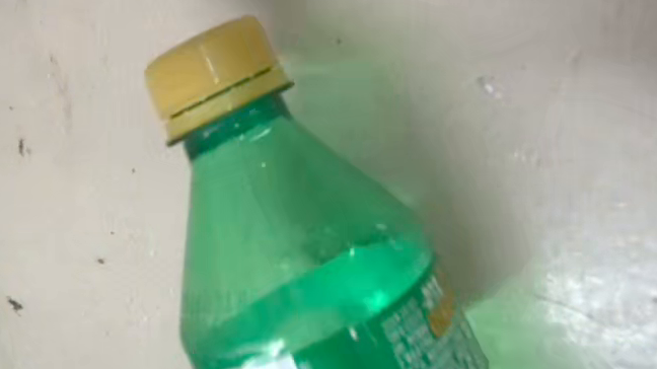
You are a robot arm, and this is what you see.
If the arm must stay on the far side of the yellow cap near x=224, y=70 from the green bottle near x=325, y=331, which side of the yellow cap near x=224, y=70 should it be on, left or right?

left

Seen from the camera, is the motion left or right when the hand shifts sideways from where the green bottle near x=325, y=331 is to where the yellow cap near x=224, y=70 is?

left

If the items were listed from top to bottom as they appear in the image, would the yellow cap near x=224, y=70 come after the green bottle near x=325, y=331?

no

